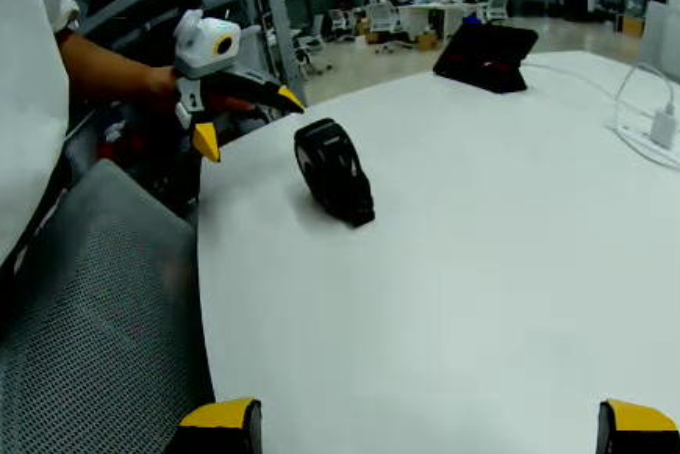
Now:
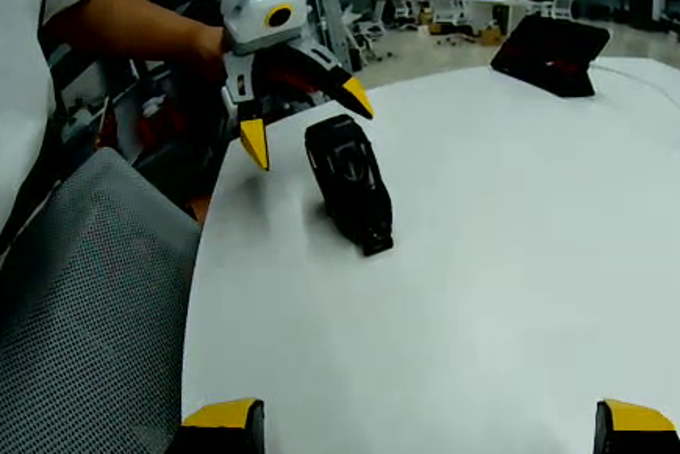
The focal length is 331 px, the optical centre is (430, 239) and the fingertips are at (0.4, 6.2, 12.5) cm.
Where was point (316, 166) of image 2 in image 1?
[307, 159]
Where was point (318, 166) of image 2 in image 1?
[309, 159]
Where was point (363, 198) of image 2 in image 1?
[346, 183]
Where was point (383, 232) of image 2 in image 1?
[366, 207]
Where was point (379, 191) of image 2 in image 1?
[359, 177]
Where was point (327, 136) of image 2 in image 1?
[317, 134]
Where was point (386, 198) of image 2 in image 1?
[366, 181]
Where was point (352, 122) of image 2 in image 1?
[334, 124]
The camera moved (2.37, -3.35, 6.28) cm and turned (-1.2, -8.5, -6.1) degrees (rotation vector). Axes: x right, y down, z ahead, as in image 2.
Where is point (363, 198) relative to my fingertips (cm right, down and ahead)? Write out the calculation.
In image 1: (346, 183)
Lens distortion: small
Corrected for the turn = (346, 183) rotated by (1.2, 8.5, 6.1) degrees = (403, 171)
Shift in x = 403 − 363 = 40 px
Pixels from centre = 403 − 430 = -27 px
Depth = (focal length × move right − pixels from centre × move ahead) / shift = (331 × 2.37 − (-27) × 6.28) / 40 = (784.47 − (-169.56)) / 40 = 954.03 / 40 = 23.9 cm
Right of the camera = (x − centre x) × depth / focal length = (363 − 430) × 23.9 / 331 = -4.8 cm
Down from the camera = (y − centre y) × depth / focal length = (198 − 239) × 23.9 / 331 = -3.0 cm
From the fingertips = (right, down, depth) − fingertips = (-4.8, -3.0, 23.9) − (0.4, 6.2, 12.5) = (-5.2, -9.2, 11.4) cm
Would the fingertips close on that exact spot? no
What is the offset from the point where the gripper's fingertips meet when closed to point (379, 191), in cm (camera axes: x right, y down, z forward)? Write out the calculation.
In image 1: (359, 177)
Lens distortion: small
Corrected for the turn = (359, 177) rotated by (1.2, 8.5, 6.1) degrees = (416, 167)
Shift in x = 416 − 379 = 37 px
Pixels from centre = 416 − 430 = -14 px
Depth = (focal length × move right − pixels from centre × move ahead) / shift = (331 × 2.37 − (-14) × 6.28) / 37 = (784.47 − (-87.92)) / 37 = 872.39 / 37 = 23.6 cm
Right of the camera = (x − centre x) × depth / focal length = (379 − 430) × 23.6 / 331 = -3.6 cm
Down from the camera = (y − centre y) × depth / focal length = (191 − 239) × 23.6 / 331 = -3.4 cm
From the fingertips = (right, down, depth) − fingertips = (-3.6, -3.4, 23.6) − (0.4, 6.2, 12.5) = (-4.0, -9.6, 11.1) cm
Would the fingertips close on that exact spot? no
